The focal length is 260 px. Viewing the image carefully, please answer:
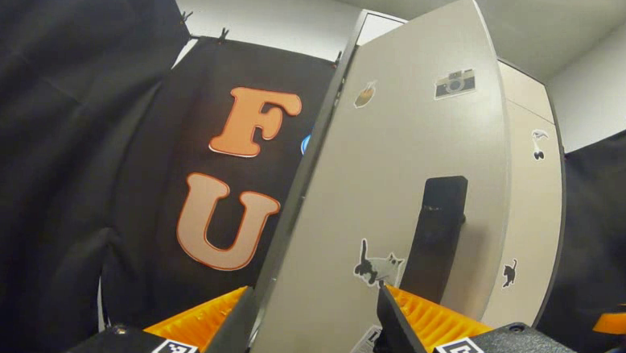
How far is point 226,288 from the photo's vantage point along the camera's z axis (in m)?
0.715

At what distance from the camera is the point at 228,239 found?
0.752m

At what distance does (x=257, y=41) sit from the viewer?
1062 mm

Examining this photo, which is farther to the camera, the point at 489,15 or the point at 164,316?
the point at 489,15

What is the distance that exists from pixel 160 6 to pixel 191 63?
33.1cm

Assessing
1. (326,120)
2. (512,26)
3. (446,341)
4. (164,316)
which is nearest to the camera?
(446,341)

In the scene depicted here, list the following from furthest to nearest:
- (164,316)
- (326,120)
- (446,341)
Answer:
(164,316)
(326,120)
(446,341)

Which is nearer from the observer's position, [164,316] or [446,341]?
[446,341]

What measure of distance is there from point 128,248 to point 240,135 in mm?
574

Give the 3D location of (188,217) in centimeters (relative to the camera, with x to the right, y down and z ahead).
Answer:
(-39.3, 14.9, 74.0)

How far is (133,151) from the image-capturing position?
0.668 meters

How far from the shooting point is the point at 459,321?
87mm

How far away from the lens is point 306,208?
0.319m

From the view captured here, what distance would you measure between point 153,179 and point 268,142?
0.415 metres

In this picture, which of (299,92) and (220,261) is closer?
(220,261)

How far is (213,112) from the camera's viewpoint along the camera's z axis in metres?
0.845

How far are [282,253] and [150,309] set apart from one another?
723 mm

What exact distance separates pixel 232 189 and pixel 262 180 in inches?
4.02

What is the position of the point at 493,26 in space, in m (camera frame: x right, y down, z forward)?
(1.139, -1.053, 1.051)

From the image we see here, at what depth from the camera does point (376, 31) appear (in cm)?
46.3

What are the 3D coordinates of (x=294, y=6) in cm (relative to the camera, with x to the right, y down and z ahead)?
(-12.0, -117.2, 125.4)

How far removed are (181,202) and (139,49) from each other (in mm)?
590

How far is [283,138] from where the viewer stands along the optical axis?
0.850 m
